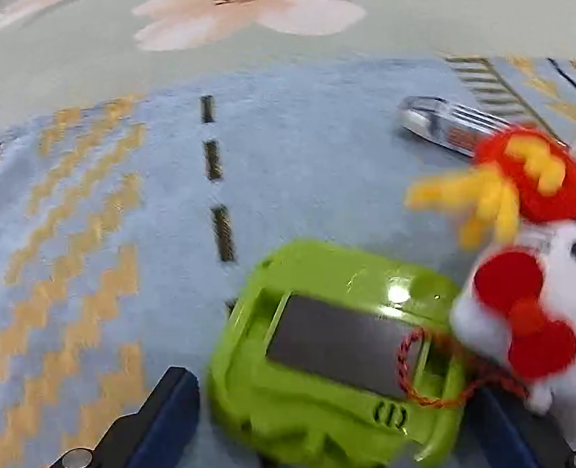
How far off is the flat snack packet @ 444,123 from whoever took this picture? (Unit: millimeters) 167mm
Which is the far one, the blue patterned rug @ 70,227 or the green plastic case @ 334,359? the blue patterned rug
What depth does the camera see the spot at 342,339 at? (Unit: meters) 0.107m
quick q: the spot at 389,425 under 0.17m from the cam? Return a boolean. true
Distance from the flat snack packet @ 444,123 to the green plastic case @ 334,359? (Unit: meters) 0.114m
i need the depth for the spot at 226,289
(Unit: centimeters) 13.6cm
